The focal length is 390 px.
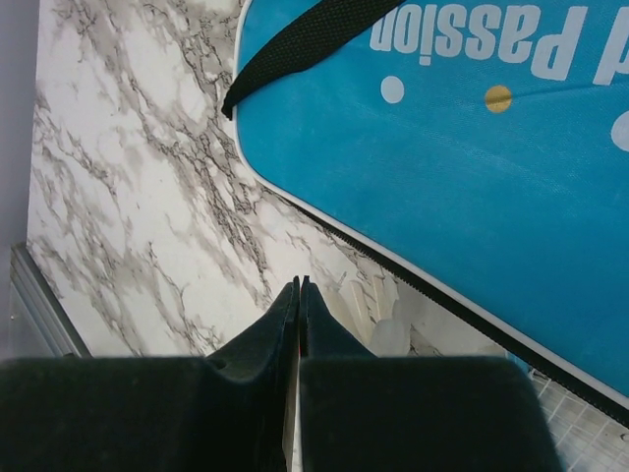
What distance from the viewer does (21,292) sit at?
57.8cm

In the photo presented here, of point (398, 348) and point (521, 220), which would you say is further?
point (398, 348)

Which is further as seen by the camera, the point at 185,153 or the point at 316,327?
the point at 185,153

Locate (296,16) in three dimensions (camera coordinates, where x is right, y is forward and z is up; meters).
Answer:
(-0.009, 0.164, 0.095)

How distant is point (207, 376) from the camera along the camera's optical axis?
0.038m

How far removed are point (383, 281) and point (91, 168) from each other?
31.4cm

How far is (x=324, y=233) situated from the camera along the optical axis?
211mm

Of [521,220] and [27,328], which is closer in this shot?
[521,220]

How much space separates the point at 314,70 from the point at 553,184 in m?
0.105

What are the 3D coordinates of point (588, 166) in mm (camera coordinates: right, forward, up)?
(80, 112, 21)

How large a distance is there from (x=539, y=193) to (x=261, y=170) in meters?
0.128

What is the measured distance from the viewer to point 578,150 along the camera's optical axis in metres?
0.113

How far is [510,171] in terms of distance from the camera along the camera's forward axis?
12.6 centimetres

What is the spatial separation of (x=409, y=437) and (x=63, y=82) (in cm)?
45.4

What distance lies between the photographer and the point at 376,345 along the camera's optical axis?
202 millimetres

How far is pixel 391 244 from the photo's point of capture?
158 millimetres

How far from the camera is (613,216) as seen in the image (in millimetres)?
111

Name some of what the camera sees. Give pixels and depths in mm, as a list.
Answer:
- white shuttlecock (393, 319): 195 mm
- metal rail (38, 305): 539 mm
